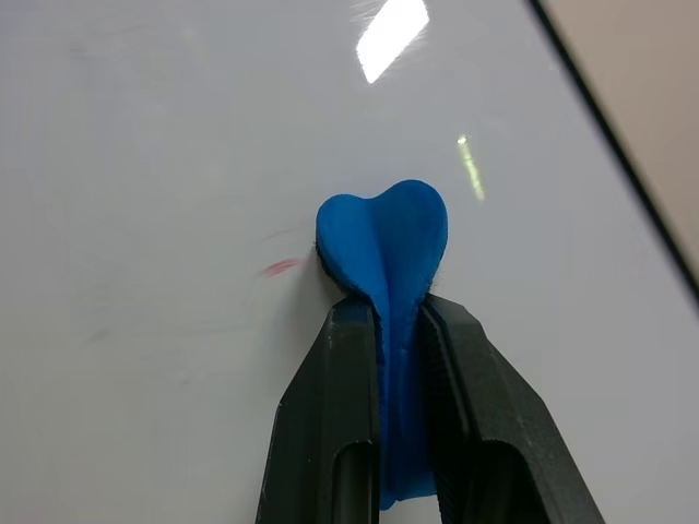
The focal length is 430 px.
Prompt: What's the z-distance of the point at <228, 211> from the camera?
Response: about 0.118 m

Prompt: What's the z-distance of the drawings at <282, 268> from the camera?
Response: about 0.115 m

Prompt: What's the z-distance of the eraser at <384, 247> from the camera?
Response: about 0.100 m

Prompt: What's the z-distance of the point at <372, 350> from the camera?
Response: about 0.071 m

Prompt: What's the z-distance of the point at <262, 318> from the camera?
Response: about 0.113 m

